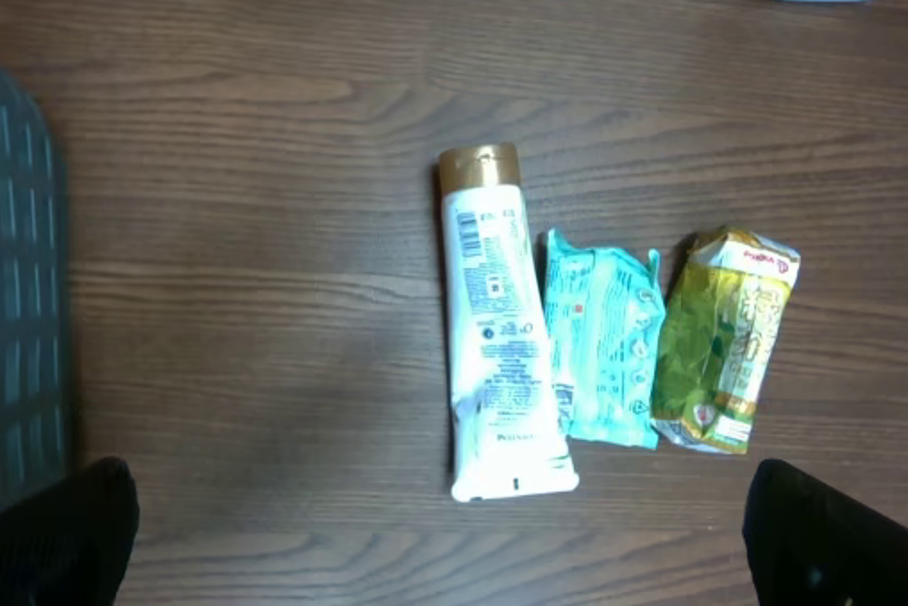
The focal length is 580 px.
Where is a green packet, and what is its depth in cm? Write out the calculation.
Position in the image: (601, 286)
Opposite edges: (598, 440), (607, 249)
Size in the image = √((607 - 598)² + (440 - 249)²) = 191 px
True size ≈ 12.0 cm
Depth = focal length · true size / size in the image = 580 · 12.0 / 191 = 36.4 cm
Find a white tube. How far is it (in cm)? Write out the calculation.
Position in the image: (510, 456)
Opposite edges: (479, 147), (516, 493)
Size in the image = √((516 - 479)² + (493 - 147)²) = 348 px
True size ≈ 20.9 cm
Depth = focal length · true size / size in the image = 580 · 20.9 / 348 = 34.8 cm
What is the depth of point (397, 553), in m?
0.368
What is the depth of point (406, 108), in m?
0.376
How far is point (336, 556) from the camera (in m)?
0.363
